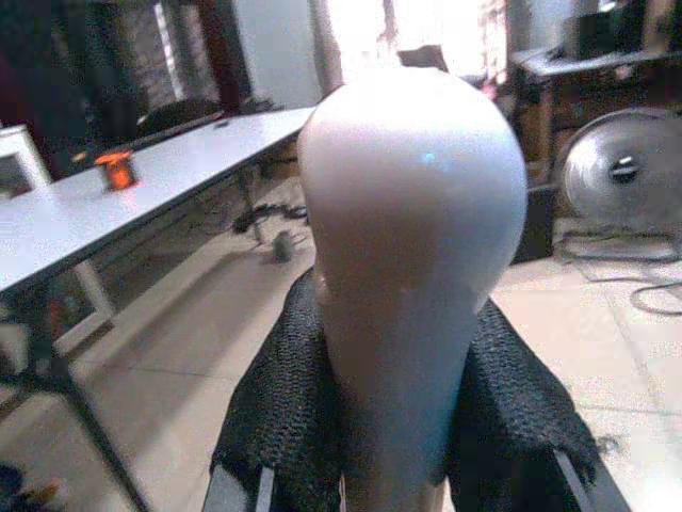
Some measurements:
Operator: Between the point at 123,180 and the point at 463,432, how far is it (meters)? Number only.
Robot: 1.137
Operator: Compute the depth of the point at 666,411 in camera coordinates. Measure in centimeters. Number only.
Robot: 100.1
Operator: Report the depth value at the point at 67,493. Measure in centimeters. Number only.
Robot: 105.0
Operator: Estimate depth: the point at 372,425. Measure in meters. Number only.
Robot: 0.063
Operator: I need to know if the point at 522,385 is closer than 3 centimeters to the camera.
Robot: Nope.
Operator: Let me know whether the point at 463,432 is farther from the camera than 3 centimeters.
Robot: Yep.
